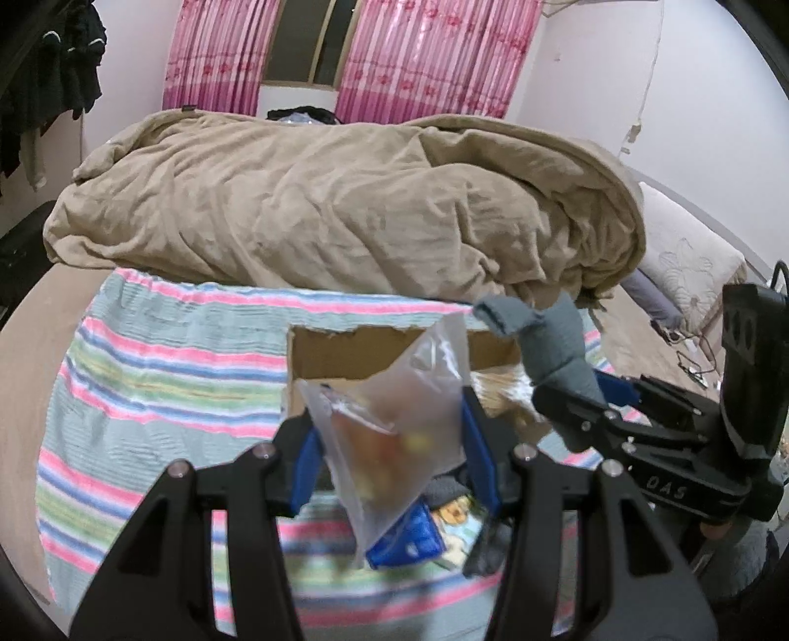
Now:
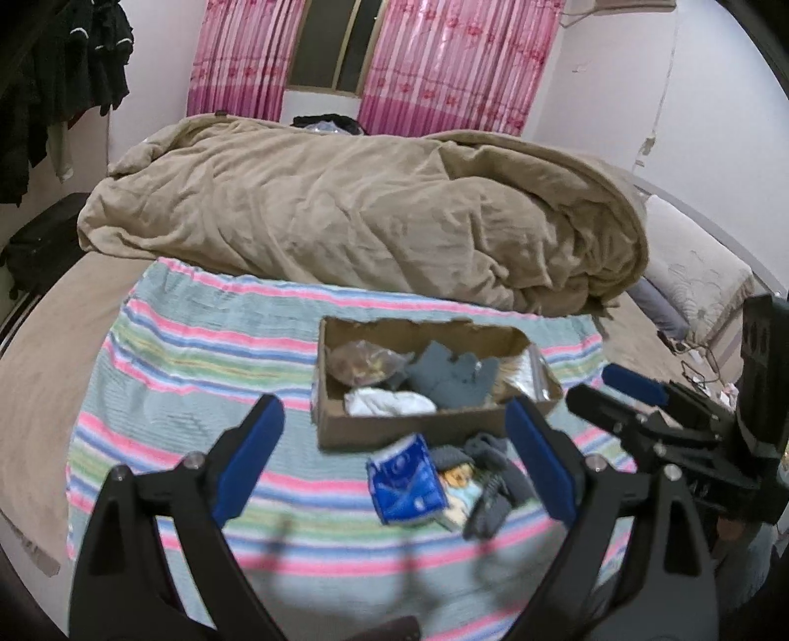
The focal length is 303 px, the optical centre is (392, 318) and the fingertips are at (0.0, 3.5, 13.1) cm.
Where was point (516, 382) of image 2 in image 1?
[515, 396]
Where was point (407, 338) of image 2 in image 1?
[389, 349]
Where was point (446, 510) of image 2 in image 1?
[443, 554]
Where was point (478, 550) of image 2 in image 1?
[478, 586]
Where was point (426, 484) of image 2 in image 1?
[419, 530]
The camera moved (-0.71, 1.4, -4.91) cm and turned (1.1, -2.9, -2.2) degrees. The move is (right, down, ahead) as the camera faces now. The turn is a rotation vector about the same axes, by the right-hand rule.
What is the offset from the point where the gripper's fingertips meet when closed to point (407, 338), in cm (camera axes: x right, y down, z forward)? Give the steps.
In image 1: (389, 349)
Lens distortion: small
With the camera's turn undone = (389, 349) rotated by (-1.1, 2.9, 2.2) degrees = (403, 355)
Disparity in y = 355 - 338 = 17 px
Pixels from centre = 355 - 318 = 37 px
Depth = (focal length * move down - pixels from centre * move ahead) / disparity = (303 * 1.4 - 37 * (-4.91)) / 17 = (424.2 - (-181.67)) / 17 = 605.87 / 17 = 35.6 cm
Right of the camera = (x - centre x) * depth / focal length = (407 - 392) * 35.6 / 303 = 1.8 cm
Down from the camera = (y - centre y) * depth / focal length = (338 - 318) * 35.6 / 303 = 2.3 cm
From the fingertips = (right, down, depth) - fingertips = (1.8, 2.3, 35.6) - (0.0, 3.5, 13.1) = (1.8, -1.2, 22.5) cm
Between the fingers? no
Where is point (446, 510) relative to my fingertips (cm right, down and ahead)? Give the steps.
In image 1: (443, 554)
Lens distortion: too large to triangulate
Estimated depth: about 21.6 cm
Right of the camera: about 4.6 cm
Down from the camera: about 16.2 cm
From the fingertips = (right, down, depth) - fingertips = (4.6, 16.2, 21.6) - (0.0, 3.5, 13.1) = (4.6, 12.7, 8.5) cm
Between the fingers? no
